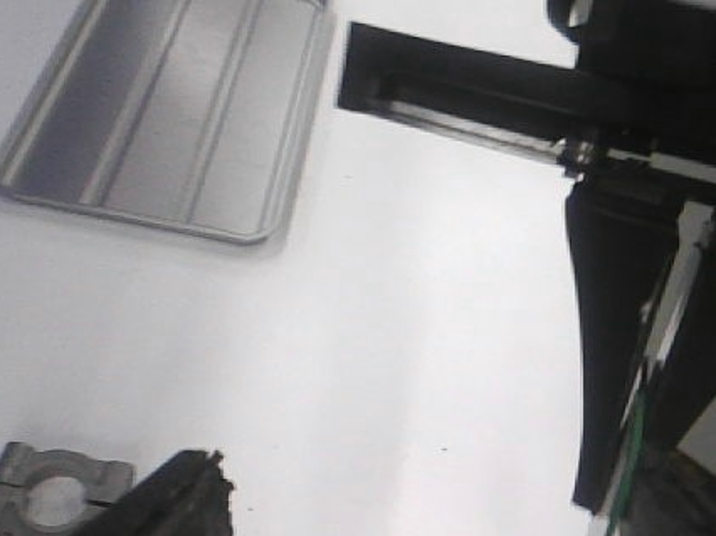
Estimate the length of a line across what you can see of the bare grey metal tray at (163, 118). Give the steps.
Actual size ≈ 15.1 cm
Edges: (49, 65), (310, 125)
Size in the image = √((310 − 49)² + (125 − 65)²) = 268 px
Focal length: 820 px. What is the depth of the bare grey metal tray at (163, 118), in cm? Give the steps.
Depth = focal length × actual size ÷ size in the image = 820 × 15.1 ÷ 268 = 46.2 cm
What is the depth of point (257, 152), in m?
0.476
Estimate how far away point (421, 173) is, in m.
0.493
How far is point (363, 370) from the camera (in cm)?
40.5
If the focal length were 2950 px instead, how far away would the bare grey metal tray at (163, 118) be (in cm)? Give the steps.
Depth = focal length × actual size ÷ size in the image = 2950 × 15.1 ÷ 268 = 166.2 cm
